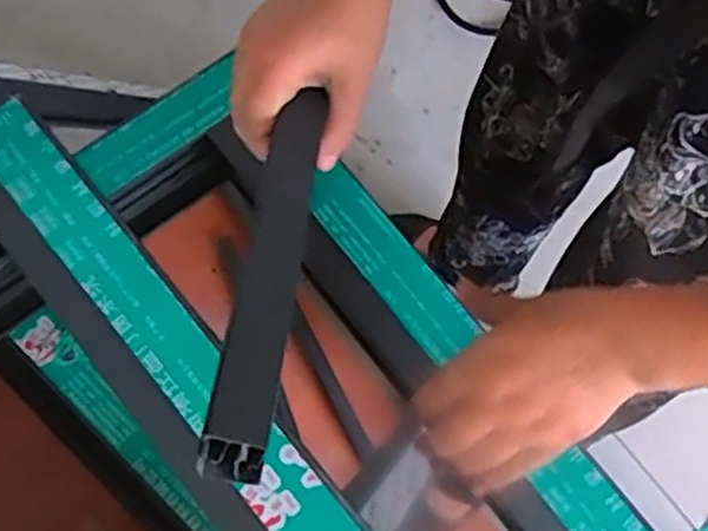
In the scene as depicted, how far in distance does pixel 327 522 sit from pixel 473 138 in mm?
551

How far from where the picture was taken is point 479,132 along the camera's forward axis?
87.8 centimetres

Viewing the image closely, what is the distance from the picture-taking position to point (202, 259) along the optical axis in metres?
1.325

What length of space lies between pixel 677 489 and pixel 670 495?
0.048 feet

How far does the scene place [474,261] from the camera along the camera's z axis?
46.12 inches

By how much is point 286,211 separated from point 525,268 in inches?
34.71

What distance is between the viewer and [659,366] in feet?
1.331

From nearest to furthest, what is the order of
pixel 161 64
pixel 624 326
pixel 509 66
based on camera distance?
1. pixel 624 326
2. pixel 509 66
3. pixel 161 64

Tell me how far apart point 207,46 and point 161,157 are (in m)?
1.004

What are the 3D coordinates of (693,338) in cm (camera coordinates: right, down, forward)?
(16.5, 3.5, 39.1)

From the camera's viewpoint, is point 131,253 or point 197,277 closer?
point 131,253

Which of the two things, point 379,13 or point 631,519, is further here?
point 631,519

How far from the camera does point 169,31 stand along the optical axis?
1488mm

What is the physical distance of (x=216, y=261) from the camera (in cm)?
133.8

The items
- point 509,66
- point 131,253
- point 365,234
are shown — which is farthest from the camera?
point 509,66

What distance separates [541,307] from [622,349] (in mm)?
57

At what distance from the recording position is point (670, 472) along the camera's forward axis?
4.196ft

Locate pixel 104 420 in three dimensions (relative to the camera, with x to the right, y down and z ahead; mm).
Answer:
(-191, 119, 598)

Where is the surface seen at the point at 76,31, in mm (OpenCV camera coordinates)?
(-585, -493, 1640)

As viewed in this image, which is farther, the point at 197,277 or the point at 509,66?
the point at 197,277

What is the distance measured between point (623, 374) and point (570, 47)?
0.325m

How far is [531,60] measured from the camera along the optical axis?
715 millimetres

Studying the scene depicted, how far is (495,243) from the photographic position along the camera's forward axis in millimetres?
1096
